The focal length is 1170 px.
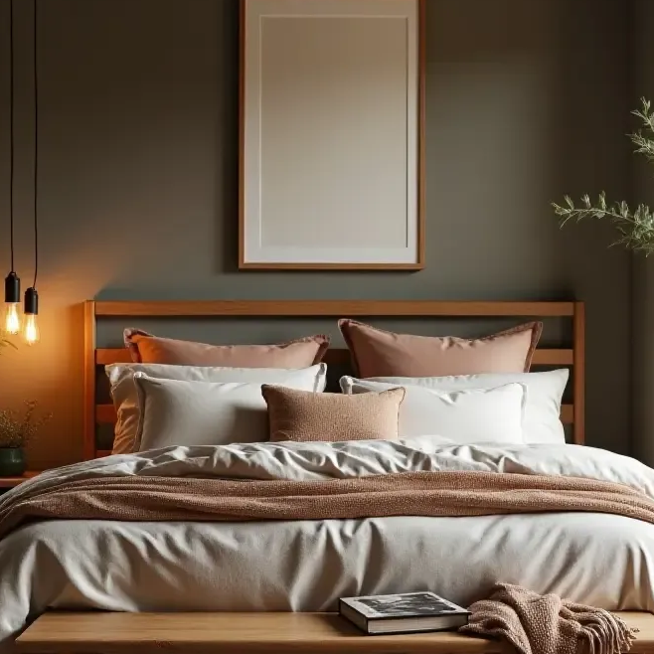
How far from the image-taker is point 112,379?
4.53m

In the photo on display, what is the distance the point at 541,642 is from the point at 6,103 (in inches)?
134

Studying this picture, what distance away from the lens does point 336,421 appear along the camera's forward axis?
3851 mm

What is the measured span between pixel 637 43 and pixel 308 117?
1.42 m

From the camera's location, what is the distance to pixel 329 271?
498 cm

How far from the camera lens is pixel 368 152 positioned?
4980 mm

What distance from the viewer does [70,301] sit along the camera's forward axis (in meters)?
4.94

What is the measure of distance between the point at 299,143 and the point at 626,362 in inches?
65.8

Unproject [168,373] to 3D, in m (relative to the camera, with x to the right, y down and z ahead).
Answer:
(-0.59, 0.17, 4.39)

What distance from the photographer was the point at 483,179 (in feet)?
16.5

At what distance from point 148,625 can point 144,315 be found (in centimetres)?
235

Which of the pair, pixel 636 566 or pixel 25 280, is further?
pixel 25 280

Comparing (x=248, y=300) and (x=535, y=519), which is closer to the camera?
(x=535, y=519)

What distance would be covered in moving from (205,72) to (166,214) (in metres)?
0.62

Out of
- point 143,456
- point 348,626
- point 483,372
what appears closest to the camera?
point 348,626

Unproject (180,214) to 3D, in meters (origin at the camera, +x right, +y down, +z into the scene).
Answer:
(-0.62, -0.48, 4.98)

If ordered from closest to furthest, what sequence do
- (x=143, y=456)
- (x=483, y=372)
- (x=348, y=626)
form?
(x=348, y=626)
(x=143, y=456)
(x=483, y=372)

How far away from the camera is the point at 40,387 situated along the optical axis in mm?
4913

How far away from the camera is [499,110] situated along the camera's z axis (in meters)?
5.04

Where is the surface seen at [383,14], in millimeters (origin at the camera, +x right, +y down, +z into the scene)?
(237, -1315, 4984)

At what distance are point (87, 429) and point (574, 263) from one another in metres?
2.16

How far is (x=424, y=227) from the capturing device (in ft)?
16.4

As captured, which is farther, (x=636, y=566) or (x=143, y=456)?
(x=143, y=456)
